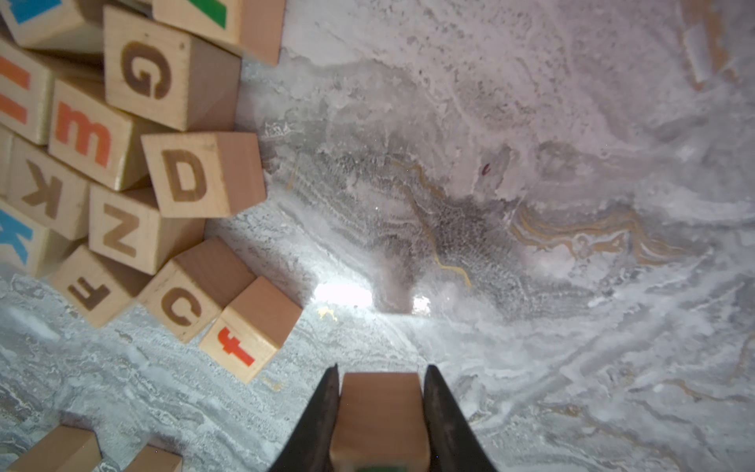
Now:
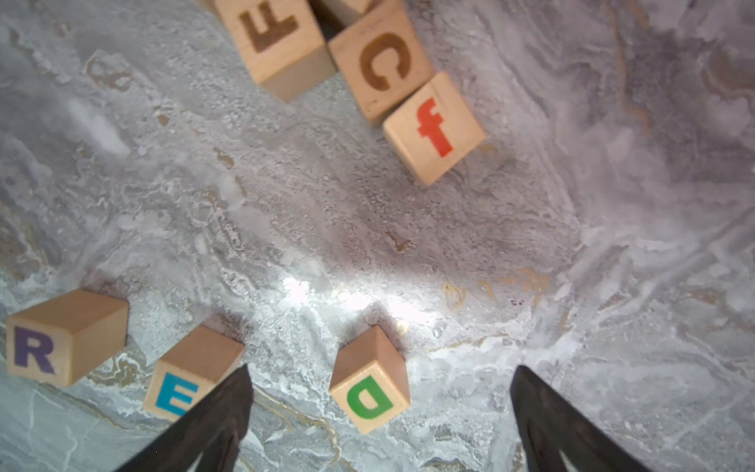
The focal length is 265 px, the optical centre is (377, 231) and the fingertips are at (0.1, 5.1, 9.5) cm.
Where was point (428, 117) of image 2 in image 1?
[228, 340]
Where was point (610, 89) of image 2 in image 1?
[423, 253]
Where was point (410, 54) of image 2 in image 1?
[197, 300]
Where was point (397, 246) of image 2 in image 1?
[273, 386]
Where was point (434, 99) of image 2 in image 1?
[227, 328]
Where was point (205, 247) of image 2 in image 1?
[133, 394]
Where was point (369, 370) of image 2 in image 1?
out of view
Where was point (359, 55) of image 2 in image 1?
[160, 304]
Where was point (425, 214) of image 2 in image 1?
[288, 362]
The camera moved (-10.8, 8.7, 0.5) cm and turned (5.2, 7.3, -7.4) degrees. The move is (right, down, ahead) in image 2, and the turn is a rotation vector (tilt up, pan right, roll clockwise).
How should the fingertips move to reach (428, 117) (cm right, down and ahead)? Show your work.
Same point in image 1: (228, 340)
Lens distortion: small
Without the rotation = (228, 340) rotated by (-5.2, -7.3, 7.4) degrees = (155, 355)
Parallax in x = 155 − 428 = -273 px
Pixels from centre = 155 − 377 = -222 px
Depth = (focal length × move right − pixels from centre × move ahead) / parallax = (265 × (-10.8) − (-222) × 0.5) / (-273) = (-2862 − (-111)) / (-273) = -2751 / (-273) = 10.1 cm
Right of the camera ≈ 1.9 cm
Down from the camera ≈ -4.0 cm
From the fingertips = (right, down, depth) − fingertips = (1.9, -4.0, 10.1) − (0.1, 5.1, 9.5) = (1.8, -9.1, 0.6) cm
Would closing now pinch that exact spot? no
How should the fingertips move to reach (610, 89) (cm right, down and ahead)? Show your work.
Same point in image 1: (423, 253)
Lens distortion: small
Without the rotation = (423, 253) rotated by (-5.2, -7.3, 7.4) degrees = (384, 281)
Parallax in x = 384 − 610 = -226 px
Pixels from centre = 384 − 377 = 7 px
Depth = (focal length × move right − pixels from centre × move ahead) / parallax = (265 × (-10.8) − 7 × 0.5) / (-226) = (-2862 − 3.5) / (-226) = -2865.5 / (-226) = 12.7 cm
Right of the camera ≈ 11.2 cm
Down from the camera ≈ -6.3 cm
From the fingertips = (right, down, depth) − fingertips = (11.2, -6.3, 12.7) − (0.1, 5.1, 9.5) = (11.1, -11.4, 3.2) cm
Would closing now pinch that exact spot? no
